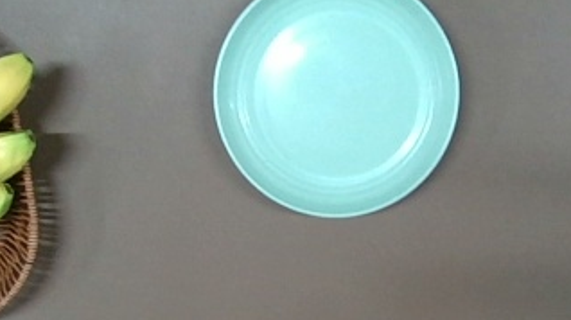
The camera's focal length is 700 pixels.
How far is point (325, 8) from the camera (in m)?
0.568
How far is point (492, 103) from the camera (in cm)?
58.4
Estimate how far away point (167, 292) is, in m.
0.631
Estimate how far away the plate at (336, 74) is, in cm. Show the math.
Physical size: about 19.8 cm
Edges: (214, 92), (458, 92)
Apparent size = 458 - 214 = 244 px
Distance from the camera = focal length * physical size / apparent size = 700 * 19.8 / 244 = 56.8 cm
